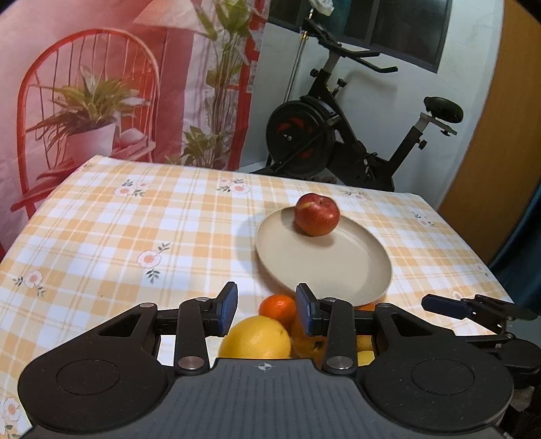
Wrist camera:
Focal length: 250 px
How far is the yellow lemon near (260, 337) located from the beige plate near (346, 264)? Answer: 20.5 centimetres
Can you tell how far the beige plate is from the camera? Answer: 34.8 centimetres
How far does the exercise bike lie from the point of view of this shot? Answer: 135.8 centimetres
Planning a pinch grasp on the dark red apple: how wide is it? Answer: 6.6 centimetres
I want to know how far the orange checked cloth is from the camera. Answer: 31.3 centimetres
